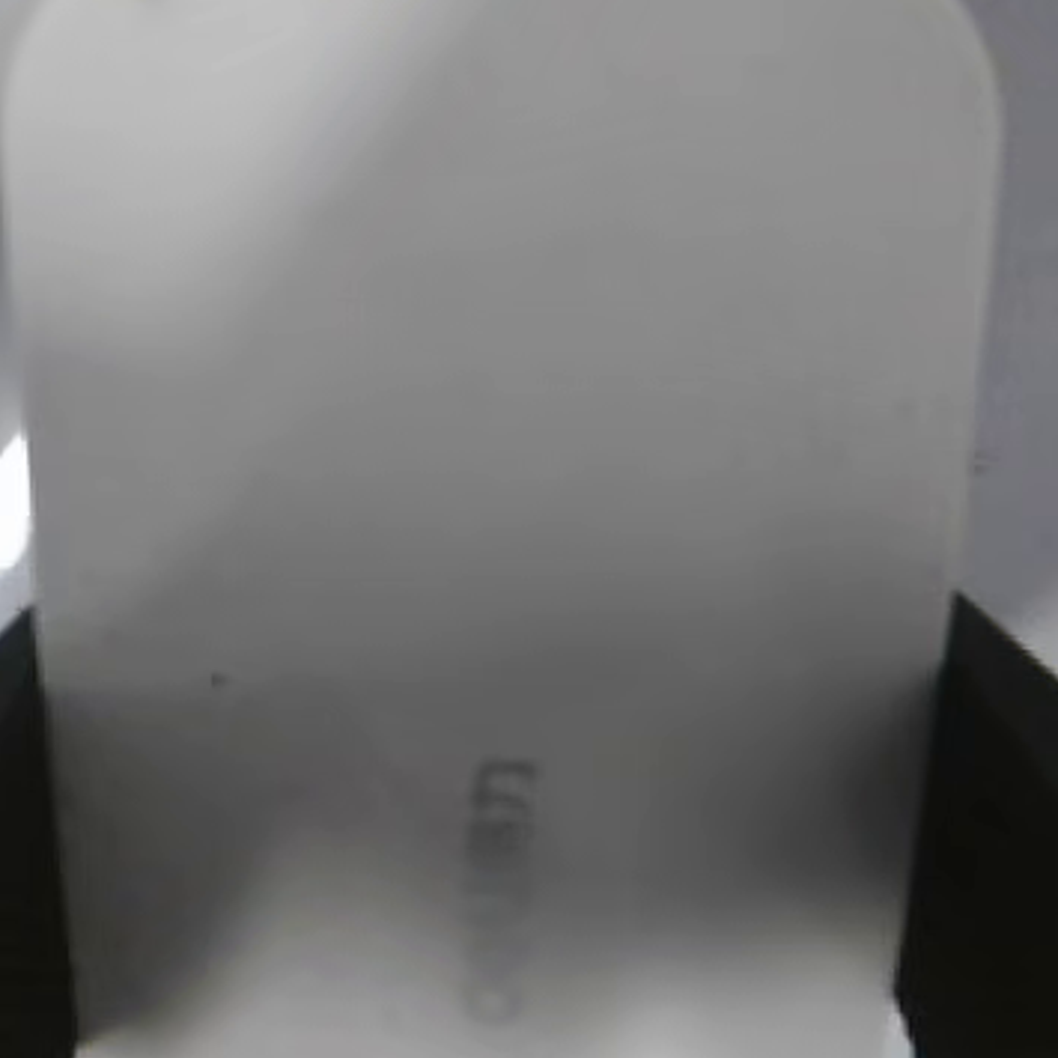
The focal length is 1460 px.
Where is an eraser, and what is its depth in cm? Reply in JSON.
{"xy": [499, 454], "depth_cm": 9.9}
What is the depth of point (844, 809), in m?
0.106
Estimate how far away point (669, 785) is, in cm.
10.6
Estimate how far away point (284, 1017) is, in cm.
10.9
